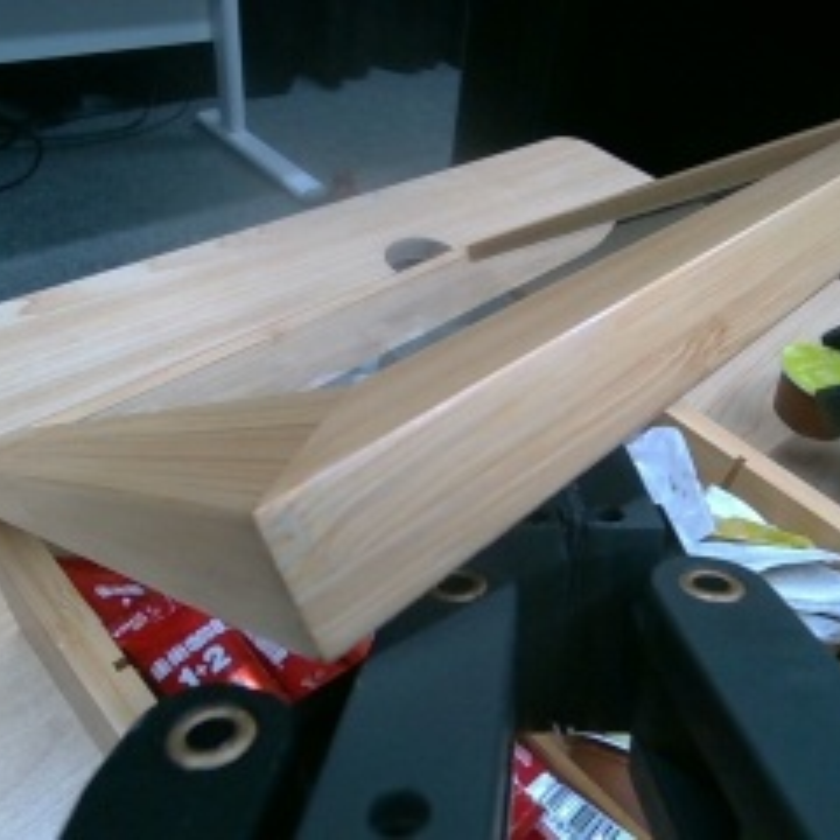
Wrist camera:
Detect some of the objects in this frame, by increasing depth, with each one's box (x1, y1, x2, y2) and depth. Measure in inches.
red snack packet: [60, 556, 290, 700], 7.9 in
red snack packet: [245, 634, 368, 700], 8.0 in

